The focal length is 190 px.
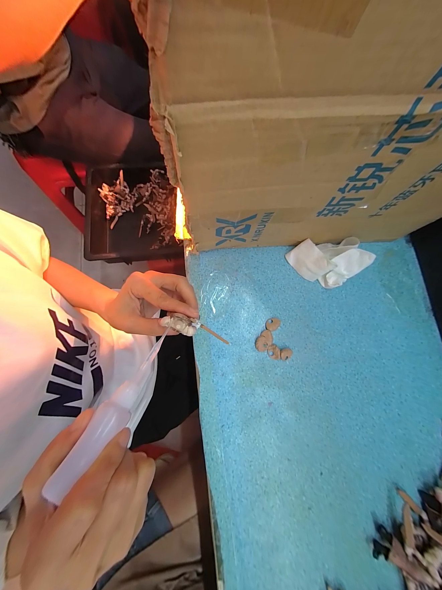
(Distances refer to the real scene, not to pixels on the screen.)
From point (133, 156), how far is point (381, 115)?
0.694 metres

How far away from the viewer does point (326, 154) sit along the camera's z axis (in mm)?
159

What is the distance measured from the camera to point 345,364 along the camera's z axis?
31.5cm

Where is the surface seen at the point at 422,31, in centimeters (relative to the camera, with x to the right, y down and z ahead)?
(10.1, -13.1, 9.8)

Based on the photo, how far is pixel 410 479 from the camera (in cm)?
28.5

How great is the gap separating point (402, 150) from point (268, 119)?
0.122 meters

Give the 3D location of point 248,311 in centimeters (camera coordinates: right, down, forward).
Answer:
(4.6, 2.8, 32.4)

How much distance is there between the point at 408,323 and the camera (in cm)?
32.8

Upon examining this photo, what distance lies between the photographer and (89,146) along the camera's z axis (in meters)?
0.564

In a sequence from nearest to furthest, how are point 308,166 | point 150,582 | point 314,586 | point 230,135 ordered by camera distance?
point 230,135, point 308,166, point 314,586, point 150,582

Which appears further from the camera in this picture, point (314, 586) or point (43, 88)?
point (43, 88)

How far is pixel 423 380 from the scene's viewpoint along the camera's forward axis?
0.311 meters

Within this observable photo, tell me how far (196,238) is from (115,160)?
0.563m

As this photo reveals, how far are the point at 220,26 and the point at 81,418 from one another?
0.227 m

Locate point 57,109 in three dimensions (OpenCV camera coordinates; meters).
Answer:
(-0.415, -0.472, 0.496)

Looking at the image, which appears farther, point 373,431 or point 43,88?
point 43,88

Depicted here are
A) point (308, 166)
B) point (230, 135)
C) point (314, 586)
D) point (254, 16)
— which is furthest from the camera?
point (314, 586)

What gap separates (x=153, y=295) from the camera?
20.1 cm

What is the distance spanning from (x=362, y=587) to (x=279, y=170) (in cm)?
52.8

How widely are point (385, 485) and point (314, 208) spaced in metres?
0.402

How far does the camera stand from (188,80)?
4.24 inches

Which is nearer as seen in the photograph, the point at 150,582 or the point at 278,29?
the point at 278,29

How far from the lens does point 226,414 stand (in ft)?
0.984
